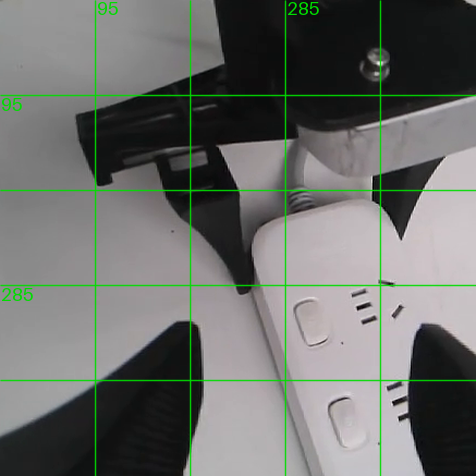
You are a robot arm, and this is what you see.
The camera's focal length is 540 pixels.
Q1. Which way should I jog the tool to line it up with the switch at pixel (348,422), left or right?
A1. right

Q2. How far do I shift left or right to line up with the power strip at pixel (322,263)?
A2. right by 0.010 m

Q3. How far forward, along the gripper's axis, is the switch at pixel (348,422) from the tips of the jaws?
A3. 0.077 m

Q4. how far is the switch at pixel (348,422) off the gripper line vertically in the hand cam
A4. down by 0.072 m

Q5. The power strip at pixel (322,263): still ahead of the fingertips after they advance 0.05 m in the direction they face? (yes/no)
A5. yes

